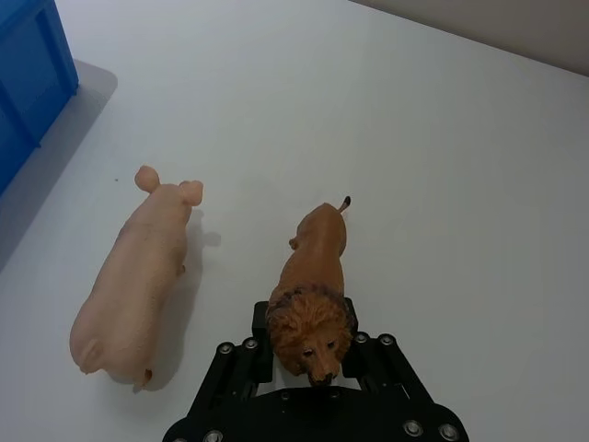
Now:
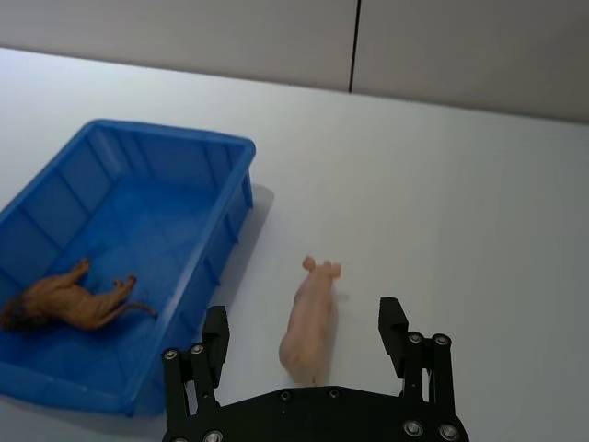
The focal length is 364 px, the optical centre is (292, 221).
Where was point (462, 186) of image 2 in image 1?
[386, 101]
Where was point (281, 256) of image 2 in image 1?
[116, 173]
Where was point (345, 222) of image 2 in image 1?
[226, 131]
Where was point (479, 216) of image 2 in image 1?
[404, 140]
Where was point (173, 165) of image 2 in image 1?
out of view
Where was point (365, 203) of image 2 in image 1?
[258, 109]
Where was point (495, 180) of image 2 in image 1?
[424, 100]
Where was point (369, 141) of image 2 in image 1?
[271, 29]
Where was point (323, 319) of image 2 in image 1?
[162, 275]
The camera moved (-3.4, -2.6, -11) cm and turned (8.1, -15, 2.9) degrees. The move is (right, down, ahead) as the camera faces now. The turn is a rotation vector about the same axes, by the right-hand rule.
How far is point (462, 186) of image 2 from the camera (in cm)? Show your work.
Match in image 1: (386, 101)
Lens distortion: small
Without the rotation = (386, 101) rotated by (-8.1, 15, -2.9) degrees = (486, 139)
Shift in y = 139 - 186 = -47 px
Pixels from centre = 139 - 221 = -82 px
Depth = (focal length · move down - pixels from centre · move ahead) / shift = (364 · (-2.6) - (-82) · (-11)) / (-47) = (-946.4 - 902) / (-47) = -1848.4 / (-47) = 39.3 cm
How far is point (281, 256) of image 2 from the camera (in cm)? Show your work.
Match in image 1: (116, 173)
Lens distortion: small
Without the rotation = (116, 173) rotated by (-8.1, 15, -2.9) degrees = (223, 233)
Shift in x = 223 - 281 = -58 px
Pixels from centre = 223 - 292 = -69 px
Depth = (focal length · move right - pixels from centre · move ahead) / shift = (364 · (-3.4) - (-69) · (-11)) / (-58) = (-1237.6 - 759) / (-58) = -1996.6 / (-58) = 34.4 cm
